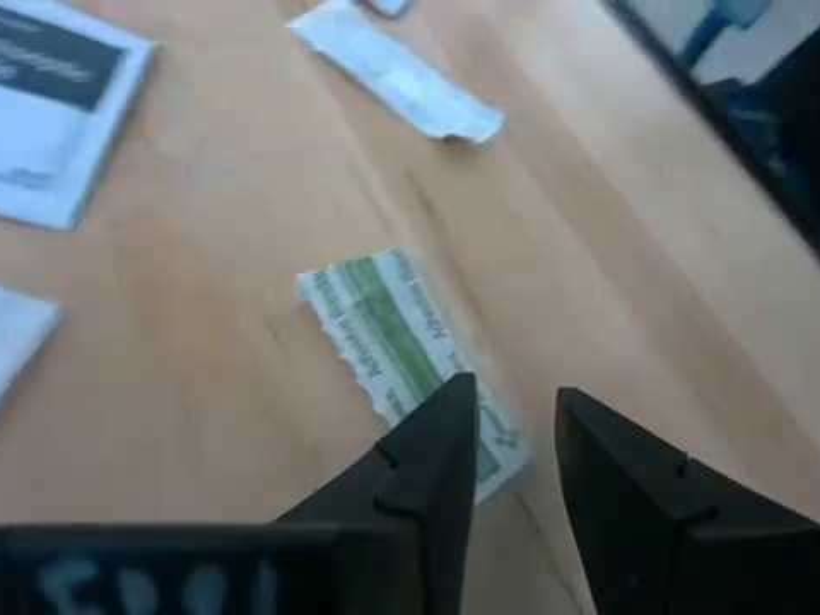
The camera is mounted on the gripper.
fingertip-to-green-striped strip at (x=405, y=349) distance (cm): 2.4
